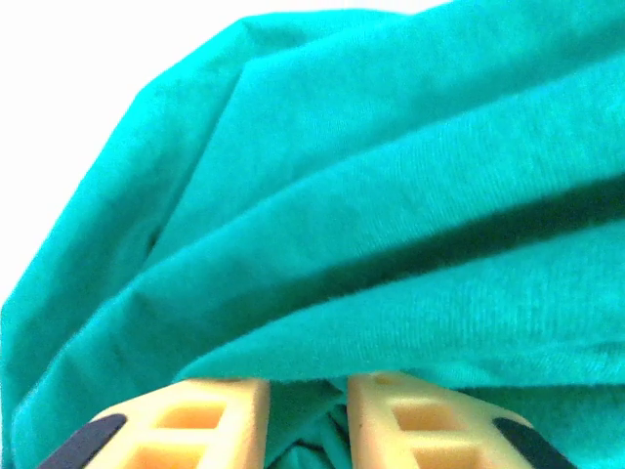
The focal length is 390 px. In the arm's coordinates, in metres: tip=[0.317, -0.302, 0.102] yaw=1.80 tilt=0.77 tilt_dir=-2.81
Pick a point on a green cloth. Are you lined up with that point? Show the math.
Green cloth: pixel (346, 192)
Where the gripper would land if lowered straight down: (309, 378)
Error right in the picture ≈ 0.010 m
Error up in the picture ≈ 0.039 m
Picture right, in the arm's axes = (cos(yaw), sin(yaw)) = (cos(1.80), sin(1.80)) = (-0.227, 0.974)
Picture up, in the arm's axes = (-sin(yaw), cos(yaw)) = (-0.974, -0.227)
Move = error right × picture right + error up × picture up = 0.010 × (-0.227, 0.974) + 0.039 × (-0.974, -0.227) = (-0.040, 0.001) m
Target = tip + move = (0.317, -0.302) + (-0.040, 0.001) = (0.277, -0.301) m
Distance to move = √((-0.040)² + 0.001²) = 0.040 m
Lined up (within 0.02 m)? 0.040 ≥ 0.02, so no
